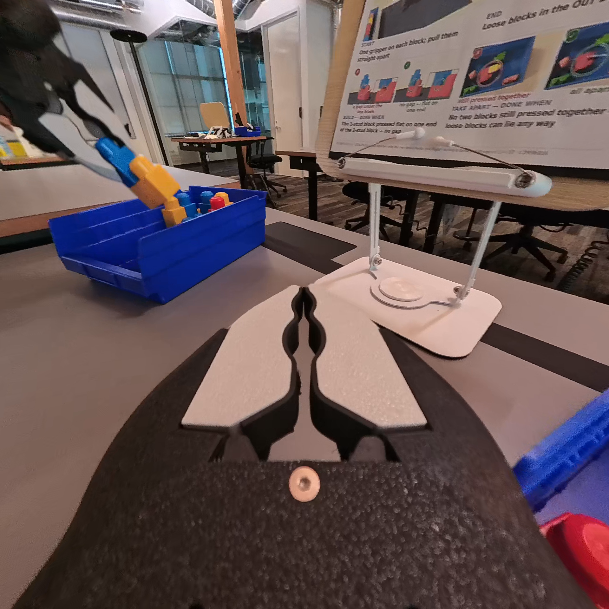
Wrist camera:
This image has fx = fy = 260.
Estimate depth: the point at (549, 517).
Answer:
16 centimetres
Which is the closer of the two, the point at (448, 254) or the point at (260, 29)?
Answer:
the point at (448, 254)
How far from the camera would you say the point at (222, 18) is?
Answer:
342 centimetres
I need to know which is nearer the camera, the point at (284, 50) or the point at (392, 218).
Answer:
the point at (392, 218)
Estimate the camera's range to the point at (126, 23).
Answer:
484 centimetres
